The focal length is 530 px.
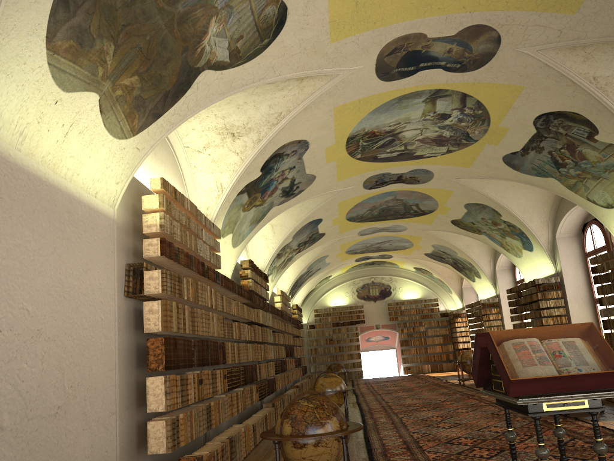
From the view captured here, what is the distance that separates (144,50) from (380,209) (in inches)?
637

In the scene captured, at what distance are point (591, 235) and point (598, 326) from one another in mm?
3198

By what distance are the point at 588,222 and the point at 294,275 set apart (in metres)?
13.9

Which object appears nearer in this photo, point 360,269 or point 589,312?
point 589,312

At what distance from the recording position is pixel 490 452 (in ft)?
29.2

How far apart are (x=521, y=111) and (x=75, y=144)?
10.3 meters

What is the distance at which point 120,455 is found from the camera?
7.33 m

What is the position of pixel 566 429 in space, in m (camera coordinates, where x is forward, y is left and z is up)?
(10.36, -5.05, -3.67)

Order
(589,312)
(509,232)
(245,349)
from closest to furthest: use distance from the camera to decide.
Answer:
(245,349) < (589,312) < (509,232)

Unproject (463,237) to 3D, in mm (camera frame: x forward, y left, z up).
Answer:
(26032, -7678, 183)

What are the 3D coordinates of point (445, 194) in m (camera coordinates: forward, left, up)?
(19.87, -5.19, 1.73)

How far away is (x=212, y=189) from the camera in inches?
478

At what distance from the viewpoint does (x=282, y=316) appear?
76.5ft

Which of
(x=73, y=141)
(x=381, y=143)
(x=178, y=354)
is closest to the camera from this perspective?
(x=73, y=141)

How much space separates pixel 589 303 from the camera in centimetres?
1877

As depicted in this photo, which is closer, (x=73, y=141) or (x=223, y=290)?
(x=73, y=141)

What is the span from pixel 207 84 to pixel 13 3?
376 centimetres

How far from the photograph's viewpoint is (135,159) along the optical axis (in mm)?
7908

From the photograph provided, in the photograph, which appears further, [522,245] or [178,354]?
[522,245]

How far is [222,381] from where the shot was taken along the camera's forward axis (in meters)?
10.9

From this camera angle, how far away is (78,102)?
618cm

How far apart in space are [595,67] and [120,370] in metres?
10.4

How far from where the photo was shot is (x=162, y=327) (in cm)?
784
